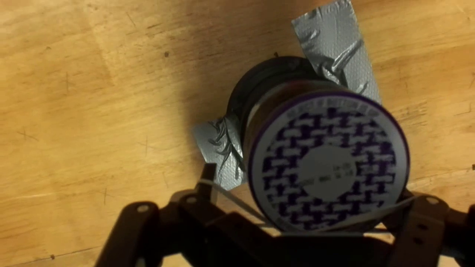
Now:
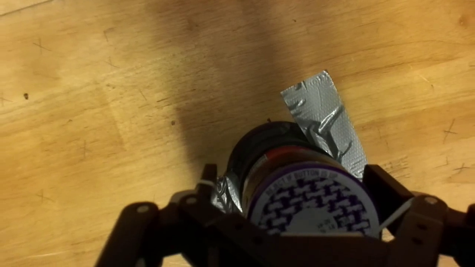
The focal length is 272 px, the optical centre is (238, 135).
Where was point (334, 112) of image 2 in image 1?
[351, 47]
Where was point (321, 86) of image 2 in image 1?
[340, 14]
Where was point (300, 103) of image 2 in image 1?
[313, 35]
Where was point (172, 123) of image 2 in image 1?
[165, 54]
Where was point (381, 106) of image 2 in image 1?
[406, 42]
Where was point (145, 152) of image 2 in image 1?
[136, 88]
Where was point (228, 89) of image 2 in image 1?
[230, 16]
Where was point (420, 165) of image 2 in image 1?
[440, 111]
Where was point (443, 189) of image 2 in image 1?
[460, 139]
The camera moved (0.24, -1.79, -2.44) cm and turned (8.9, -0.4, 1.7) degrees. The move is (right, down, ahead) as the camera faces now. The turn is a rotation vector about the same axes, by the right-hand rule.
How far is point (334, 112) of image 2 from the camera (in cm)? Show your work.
Match in image 1: (351, 47)
Lens distortion: small
Corrected for the turn = (351, 47) rotated by (-8.9, 0.4, -1.7) degrees = (347, 88)
Disparity in y = 88 − 112 = -24 px
Pixels from centre = 88 − 135 = -47 px
Depth = (focal length × move down − pixels from centre × move ahead) ÷ disparity = (272 × (-1.79) − (-47) × (-2.44)) ÷ (-24) = (-486.88 − 114.68) ÷ (-24) = -601.56 ÷ (-24) = 25.1 cm
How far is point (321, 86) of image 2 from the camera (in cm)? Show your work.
Match in image 1: (340, 14)
Lens distortion: small
Corrected for the turn = (340, 14) rotated by (-8.9, 0.4, -1.7) degrees = (334, 59)
Disparity in y = 59 − 86 = -27 px
Pixels from centre = 59 − 135 = -76 px
Depth = (focal length × move down − pixels from centre × move ahead) ÷ disparity = (272 × (-1.79) − (-76) × (-2.44)) ÷ (-27) = (-486.88 − 185.44) ÷ (-27) = -672.32 ÷ (-27) = 24.9 cm
